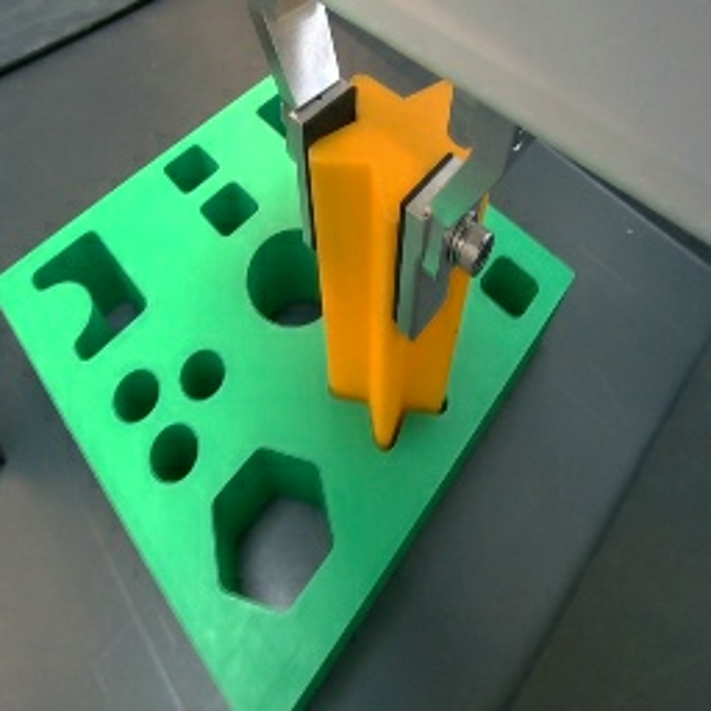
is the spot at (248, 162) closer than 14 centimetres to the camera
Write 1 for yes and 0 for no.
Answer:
0
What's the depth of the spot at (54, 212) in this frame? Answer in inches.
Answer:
12.9 inches
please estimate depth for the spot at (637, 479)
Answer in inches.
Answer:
9.2 inches
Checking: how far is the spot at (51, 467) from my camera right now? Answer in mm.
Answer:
246 millimetres
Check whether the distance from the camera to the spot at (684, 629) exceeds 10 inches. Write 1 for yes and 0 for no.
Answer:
0
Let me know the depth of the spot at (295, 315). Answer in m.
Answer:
0.288 metres
